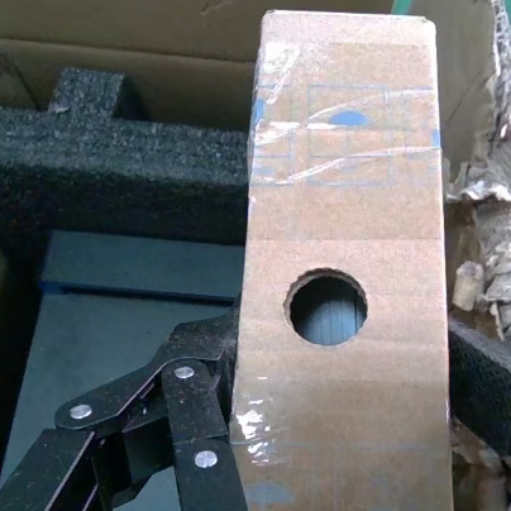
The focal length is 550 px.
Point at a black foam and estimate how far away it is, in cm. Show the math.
Location: (73, 168)
Opposite edges: (77, 70), (97, 232)
Span in pixels = √((97 - 77)² + (232 - 70)²) = 163 px
Physical span ≈ 11.0 cm
Distance from the camera = focal length · physical span / span in pixels = 550 · 11.0 / 163 = 37.1 cm
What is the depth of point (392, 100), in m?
0.138
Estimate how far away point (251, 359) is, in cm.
12.3
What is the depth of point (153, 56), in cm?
37.5
